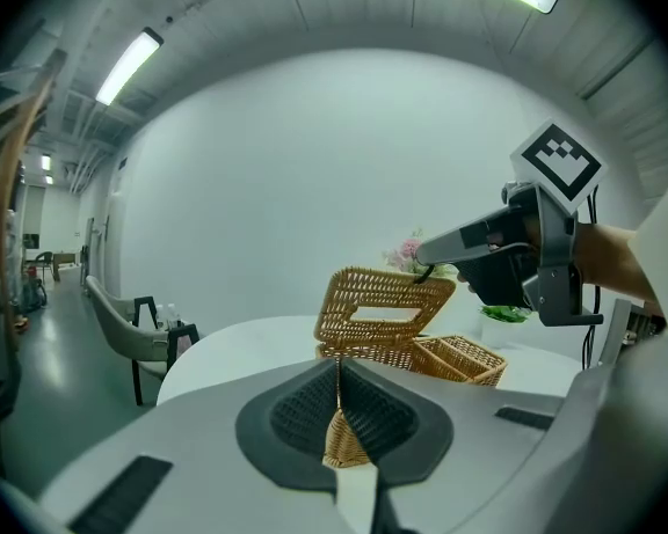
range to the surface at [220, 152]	0.793 m
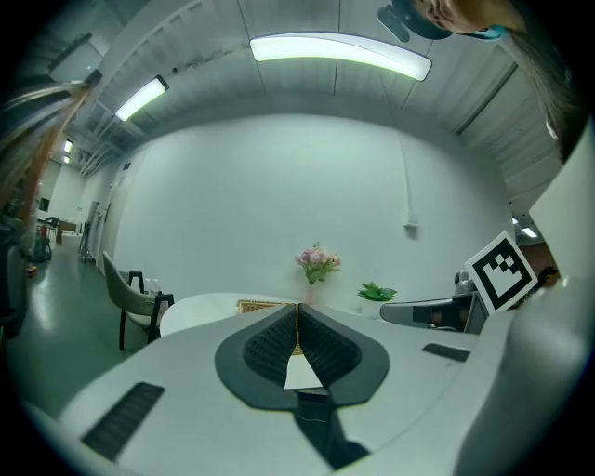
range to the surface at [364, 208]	0.853 m
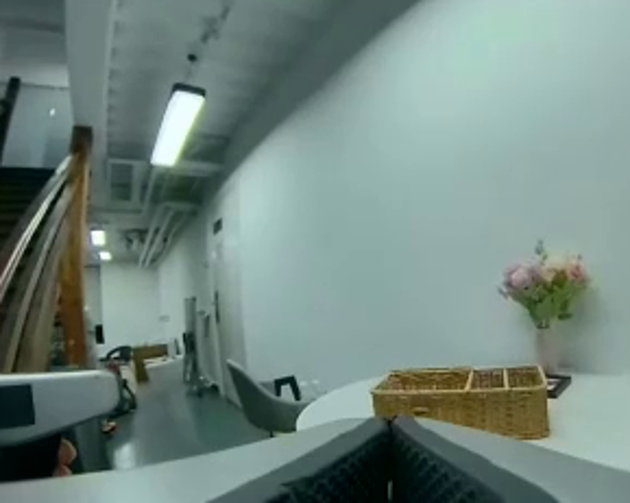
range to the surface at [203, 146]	3.337 m
